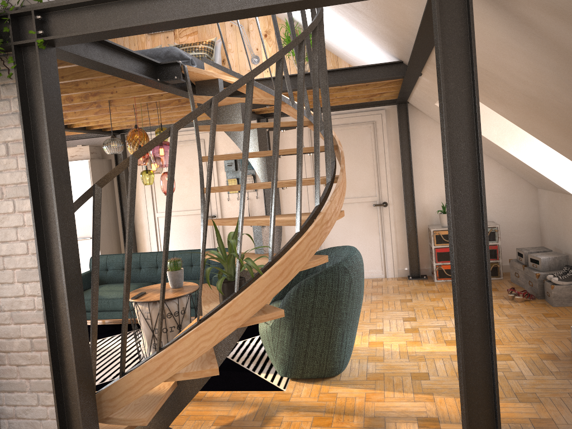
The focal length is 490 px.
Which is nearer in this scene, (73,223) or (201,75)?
(73,223)

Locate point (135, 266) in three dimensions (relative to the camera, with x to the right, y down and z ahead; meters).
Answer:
(-1.81, 0.88, 5.96)

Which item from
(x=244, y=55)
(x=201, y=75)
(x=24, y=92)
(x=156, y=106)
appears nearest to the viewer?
(x=24, y=92)

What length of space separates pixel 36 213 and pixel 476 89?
6.75ft

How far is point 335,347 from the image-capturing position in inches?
147

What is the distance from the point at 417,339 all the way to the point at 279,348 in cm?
141

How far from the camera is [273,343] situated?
3.82 metres

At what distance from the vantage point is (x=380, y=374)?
3.83m

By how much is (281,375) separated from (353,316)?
74 centimetres

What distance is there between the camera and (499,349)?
13.4 feet

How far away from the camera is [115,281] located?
5995 mm

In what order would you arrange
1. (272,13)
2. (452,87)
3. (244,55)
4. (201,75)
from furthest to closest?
(244,55)
(201,75)
(272,13)
(452,87)

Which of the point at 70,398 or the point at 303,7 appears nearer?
the point at 303,7

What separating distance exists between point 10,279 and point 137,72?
1559 mm

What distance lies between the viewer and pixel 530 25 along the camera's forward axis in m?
2.07

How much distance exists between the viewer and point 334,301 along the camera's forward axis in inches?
144

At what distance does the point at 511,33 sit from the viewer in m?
2.26

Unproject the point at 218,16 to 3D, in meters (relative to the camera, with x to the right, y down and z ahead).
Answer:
(-0.29, -0.77, 2.16)

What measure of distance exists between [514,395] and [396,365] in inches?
36.0

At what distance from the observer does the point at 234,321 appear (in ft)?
8.47

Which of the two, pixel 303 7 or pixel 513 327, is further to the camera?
pixel 513 327

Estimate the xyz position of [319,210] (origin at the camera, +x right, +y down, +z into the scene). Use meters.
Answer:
(0.20, 0.11, 3.02)

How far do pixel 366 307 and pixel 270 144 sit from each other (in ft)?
8.83
